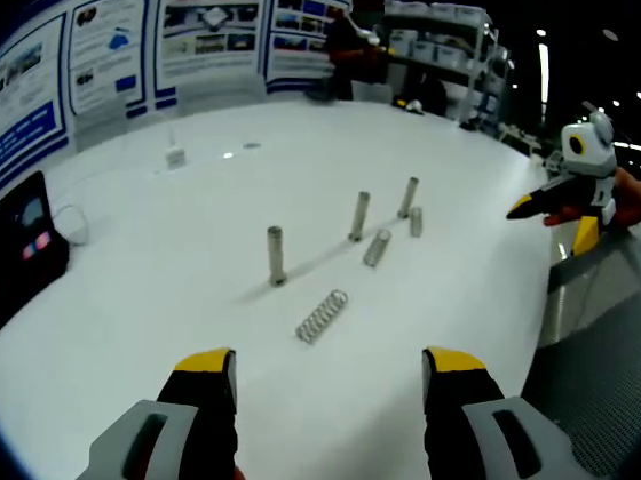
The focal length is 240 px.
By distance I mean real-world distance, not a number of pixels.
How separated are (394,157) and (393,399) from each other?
492mm

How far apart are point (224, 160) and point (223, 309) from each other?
1.073 feet

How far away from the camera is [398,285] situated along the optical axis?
224 millimetres

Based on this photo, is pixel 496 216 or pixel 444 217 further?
pixel 496 216

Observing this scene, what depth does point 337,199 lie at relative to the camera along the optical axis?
336mm

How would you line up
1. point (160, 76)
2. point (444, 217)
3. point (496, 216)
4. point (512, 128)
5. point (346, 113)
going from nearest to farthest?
1. point (444, 217)
2. point (496, 216)
3. point (346, 113)
4. point (160, 76)
5. point (512, 128)

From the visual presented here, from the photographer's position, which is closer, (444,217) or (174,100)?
(444,217)

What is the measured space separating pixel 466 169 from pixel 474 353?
52.8 centimetres

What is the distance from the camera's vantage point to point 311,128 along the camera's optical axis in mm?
640

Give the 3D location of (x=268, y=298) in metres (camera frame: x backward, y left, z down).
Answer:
(-0.201, 0.045, 0.050)

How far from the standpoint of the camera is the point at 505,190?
47.5 centimetres

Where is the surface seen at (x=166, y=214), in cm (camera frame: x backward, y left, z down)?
(-28.0, 20.8, -3.4)

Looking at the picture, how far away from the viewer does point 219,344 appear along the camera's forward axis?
0.162 m

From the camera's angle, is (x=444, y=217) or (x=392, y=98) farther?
(x=392, y=98)

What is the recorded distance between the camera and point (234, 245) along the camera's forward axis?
0.812ft

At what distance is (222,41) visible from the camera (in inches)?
54.55

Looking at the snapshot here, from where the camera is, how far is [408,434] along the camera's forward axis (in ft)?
0.384

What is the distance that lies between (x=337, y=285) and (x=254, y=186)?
0.683 feet

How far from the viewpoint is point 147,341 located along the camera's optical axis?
149 mm

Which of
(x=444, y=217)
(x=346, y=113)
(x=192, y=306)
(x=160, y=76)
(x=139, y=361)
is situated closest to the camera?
(x=139, y=361)

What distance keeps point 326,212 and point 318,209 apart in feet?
0.036

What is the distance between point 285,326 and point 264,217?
14.9 cm

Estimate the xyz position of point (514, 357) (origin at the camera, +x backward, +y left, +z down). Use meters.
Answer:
(-0.156, -0.184, 0.113)
